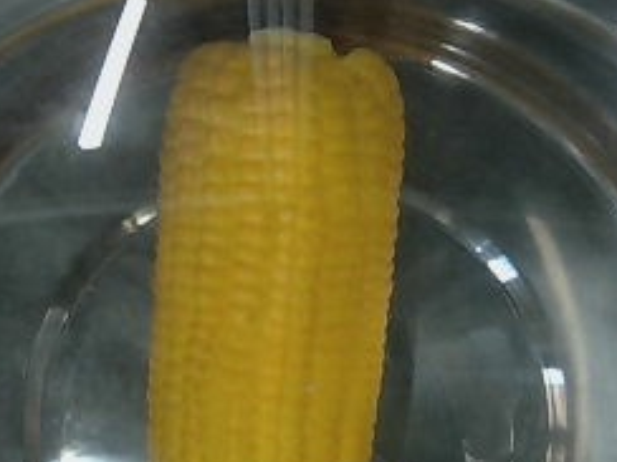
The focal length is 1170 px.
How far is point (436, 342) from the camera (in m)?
0.30
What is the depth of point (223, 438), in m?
0.23
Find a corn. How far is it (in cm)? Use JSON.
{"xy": [284, 132], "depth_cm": 22.7}
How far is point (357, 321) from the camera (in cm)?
23.7
